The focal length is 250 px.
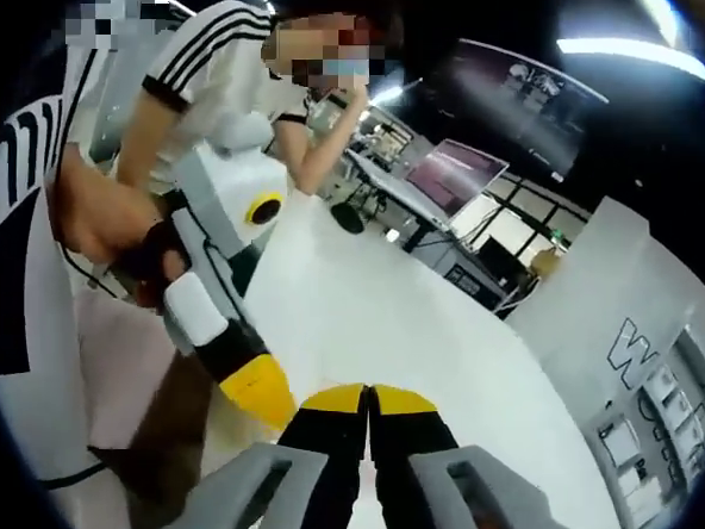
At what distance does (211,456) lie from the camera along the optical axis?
0.092 m

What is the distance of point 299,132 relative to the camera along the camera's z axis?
509 millimetres

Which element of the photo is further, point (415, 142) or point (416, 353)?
point (415, 142)

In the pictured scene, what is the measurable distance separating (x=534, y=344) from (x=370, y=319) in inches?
108.38

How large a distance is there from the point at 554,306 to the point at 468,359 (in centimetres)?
257.3

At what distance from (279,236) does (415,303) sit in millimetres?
268

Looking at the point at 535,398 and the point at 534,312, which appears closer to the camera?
the point at 535,398

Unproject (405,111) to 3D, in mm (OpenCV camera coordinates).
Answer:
(1113, -3303, 4623)

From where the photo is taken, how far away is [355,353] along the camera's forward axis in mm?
243

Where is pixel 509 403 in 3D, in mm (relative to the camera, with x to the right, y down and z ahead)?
(298, 265, 360)

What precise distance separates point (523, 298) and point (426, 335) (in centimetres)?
260.0

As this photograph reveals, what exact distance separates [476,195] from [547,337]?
2466 millimetres

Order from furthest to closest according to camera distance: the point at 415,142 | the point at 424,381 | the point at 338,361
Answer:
the point at 415,142, the point at 424,381, the point at 338,361

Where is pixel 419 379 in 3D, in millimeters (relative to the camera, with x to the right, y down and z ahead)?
(79, 137, 270)

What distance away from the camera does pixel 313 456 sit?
5.1 centimetres

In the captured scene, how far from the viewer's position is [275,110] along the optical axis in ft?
1.483

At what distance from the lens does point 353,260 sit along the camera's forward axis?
425 mm

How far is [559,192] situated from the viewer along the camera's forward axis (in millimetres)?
2897

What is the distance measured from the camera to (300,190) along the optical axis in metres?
0.542

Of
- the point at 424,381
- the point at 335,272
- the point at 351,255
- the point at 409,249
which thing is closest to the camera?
the point at 424,381

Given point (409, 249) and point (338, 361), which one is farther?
point (409, 249)

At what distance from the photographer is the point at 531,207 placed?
3362mm

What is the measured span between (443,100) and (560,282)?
2.531 metres
